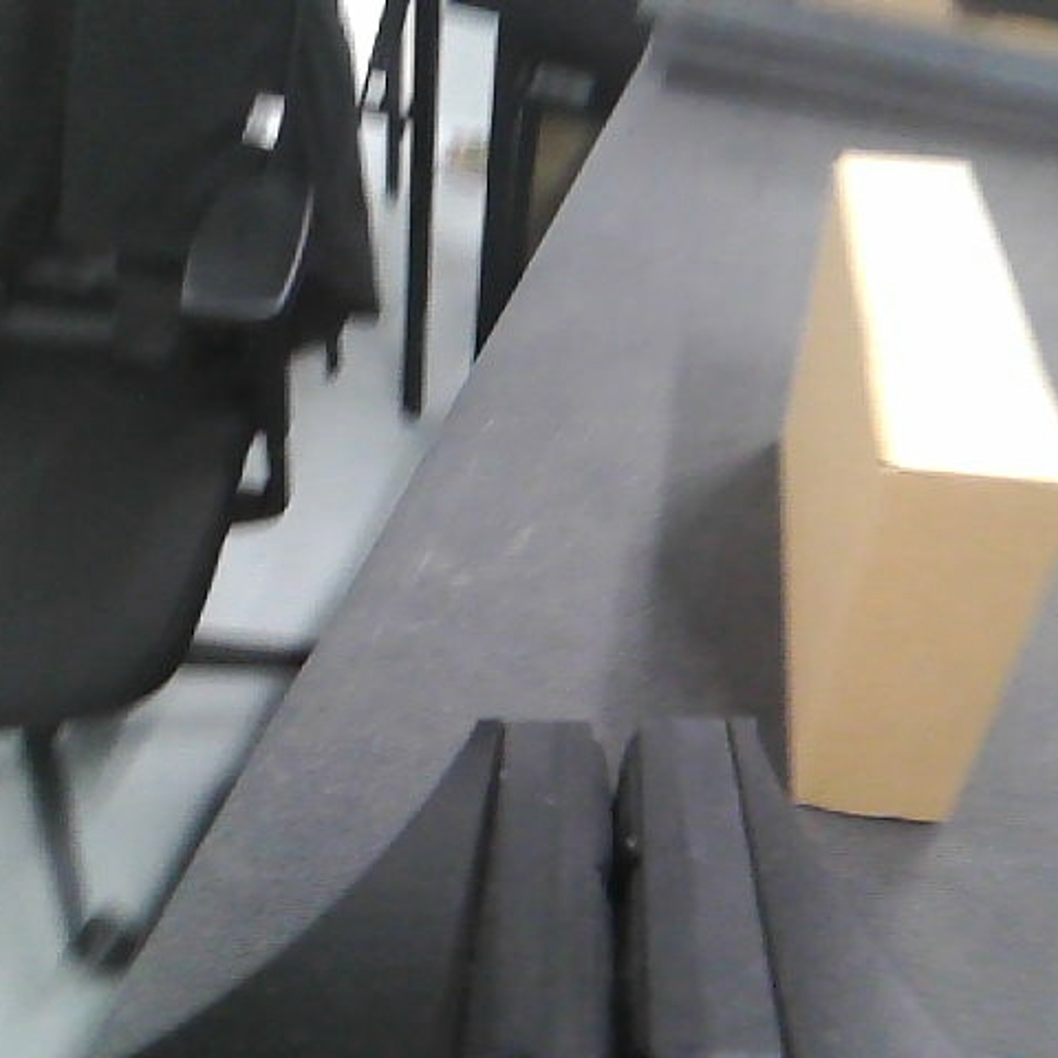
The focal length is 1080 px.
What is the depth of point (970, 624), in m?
0.339
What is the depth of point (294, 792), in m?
0.366
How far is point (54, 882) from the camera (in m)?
1.076
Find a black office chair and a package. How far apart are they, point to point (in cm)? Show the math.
Black office chair: at (91, 400), depth ≈ 107.1 cm
Package: at (915, 474), depth ≈ 30.9 cm
Difference across the image ≈ 59.6 cm
Depth difference = 107.1 − 30.9 = 76.2 cm
Distance = √(difference across the image² + depth difference²) = √(59.6² + 76.2²) = 96.7 cm
